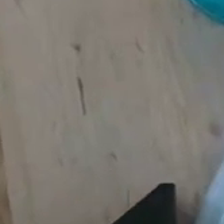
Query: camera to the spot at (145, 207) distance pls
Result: Roughly 74 millimeters.
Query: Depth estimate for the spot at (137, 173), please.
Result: Roughly 80 millimeters.
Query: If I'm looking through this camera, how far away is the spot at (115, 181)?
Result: Roughly 79 millimeters.
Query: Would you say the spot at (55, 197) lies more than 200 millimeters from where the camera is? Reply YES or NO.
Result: NO.
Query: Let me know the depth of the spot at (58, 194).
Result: Roughly 77 millimeters.
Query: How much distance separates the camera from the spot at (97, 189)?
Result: Roughly 78 millimeters.
